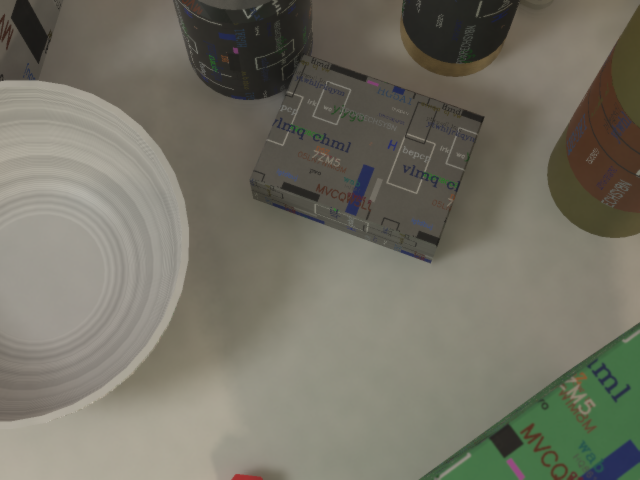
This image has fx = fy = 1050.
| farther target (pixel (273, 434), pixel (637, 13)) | pixel (273, 434) |
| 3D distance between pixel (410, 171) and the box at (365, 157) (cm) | 2.1 |
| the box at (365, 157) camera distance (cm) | 47.2 |
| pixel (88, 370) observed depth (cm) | 45.9 |
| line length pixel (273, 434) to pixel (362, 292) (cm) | 7.6 |
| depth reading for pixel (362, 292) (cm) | 48.5 |
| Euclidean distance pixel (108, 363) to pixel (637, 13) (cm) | 25.8 |
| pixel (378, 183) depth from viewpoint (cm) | 46.9 |
